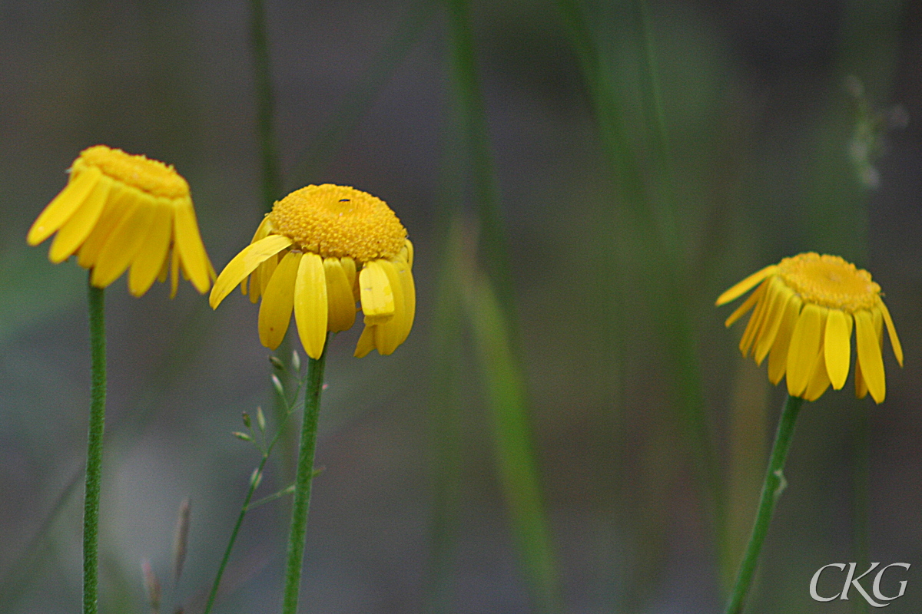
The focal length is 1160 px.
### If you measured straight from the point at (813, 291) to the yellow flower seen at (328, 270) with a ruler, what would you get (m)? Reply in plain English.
The actual distance between the point at (813, 291) and the yellow flower seen at (328, 270) is close to 0.06 m.

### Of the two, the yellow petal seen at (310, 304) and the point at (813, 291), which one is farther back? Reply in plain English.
Checking the yellow petal seen at (310, 304) against the point at (813, 291), the farther from the camera turns out to be the point at (813, 291).

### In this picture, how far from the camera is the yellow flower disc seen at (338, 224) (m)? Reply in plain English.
Along the camera's viewing axis, the yellow flower disc seen at (338, 224) is 0.13 m out.

